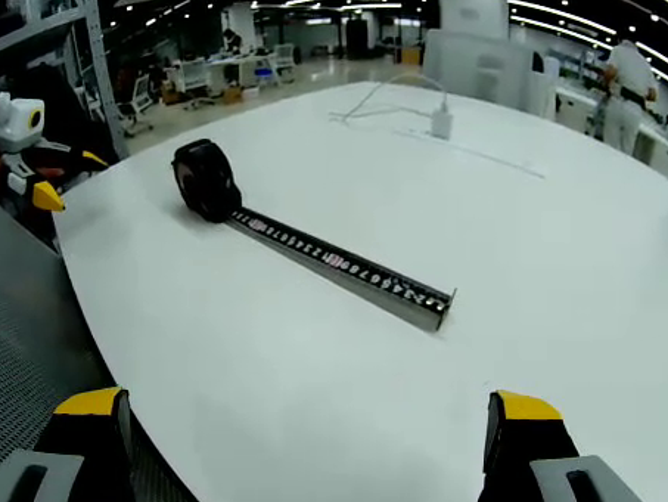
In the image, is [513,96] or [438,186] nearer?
[438,186]

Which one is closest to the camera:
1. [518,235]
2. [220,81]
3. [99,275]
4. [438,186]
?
[99,275]

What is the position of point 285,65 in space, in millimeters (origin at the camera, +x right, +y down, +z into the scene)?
(-727, -2943, 4311)

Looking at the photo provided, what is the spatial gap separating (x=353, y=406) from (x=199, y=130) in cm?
65.9

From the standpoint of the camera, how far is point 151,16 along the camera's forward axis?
373.7cm

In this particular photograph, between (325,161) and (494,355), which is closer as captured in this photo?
(494,355)

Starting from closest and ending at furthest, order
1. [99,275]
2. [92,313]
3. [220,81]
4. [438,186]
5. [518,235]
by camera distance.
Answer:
1. [92,313]
2. [99,275]
3. [518,235]
4. [438,186]
5. [220,81]

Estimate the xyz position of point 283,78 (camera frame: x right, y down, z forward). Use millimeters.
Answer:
(-736, -2655, 4272)

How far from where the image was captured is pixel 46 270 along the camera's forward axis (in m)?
0.25

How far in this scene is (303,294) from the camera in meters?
0.24

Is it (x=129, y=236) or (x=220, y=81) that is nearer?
(x=129, y=236)

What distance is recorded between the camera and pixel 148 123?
3.35 metres

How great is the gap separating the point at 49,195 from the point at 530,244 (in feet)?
1.70

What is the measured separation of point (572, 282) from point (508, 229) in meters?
0.10

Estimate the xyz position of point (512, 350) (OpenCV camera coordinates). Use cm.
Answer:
(13.1, 7.3, 19.4)

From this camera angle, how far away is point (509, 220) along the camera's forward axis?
1.050 ft

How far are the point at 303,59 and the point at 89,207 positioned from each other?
5.62 meters

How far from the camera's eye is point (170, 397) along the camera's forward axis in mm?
167

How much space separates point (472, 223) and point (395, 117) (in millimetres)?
409

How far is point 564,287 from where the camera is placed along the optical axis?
0.24 meters

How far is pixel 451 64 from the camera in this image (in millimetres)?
994

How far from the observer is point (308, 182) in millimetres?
390

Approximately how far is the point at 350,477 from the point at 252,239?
228mm
